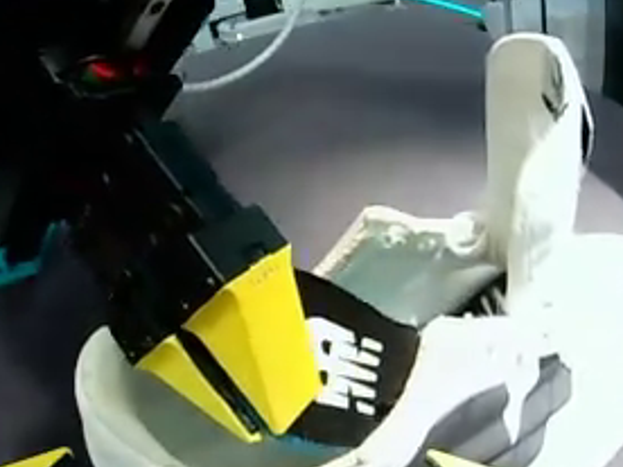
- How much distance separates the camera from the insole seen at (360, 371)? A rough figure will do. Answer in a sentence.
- That's 5 inches.
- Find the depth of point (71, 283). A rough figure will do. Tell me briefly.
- 14 inches.
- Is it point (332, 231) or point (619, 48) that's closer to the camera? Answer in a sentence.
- The nearer one is point (332, 231).
